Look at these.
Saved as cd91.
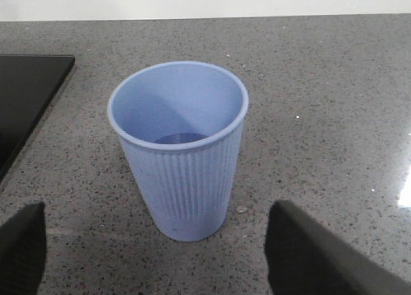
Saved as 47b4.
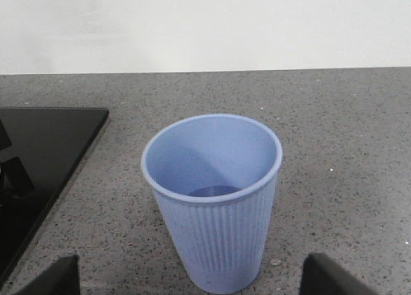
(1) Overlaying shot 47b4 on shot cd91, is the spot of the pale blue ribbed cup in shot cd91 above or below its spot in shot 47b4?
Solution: above
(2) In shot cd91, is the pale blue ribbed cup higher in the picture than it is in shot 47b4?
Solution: yes
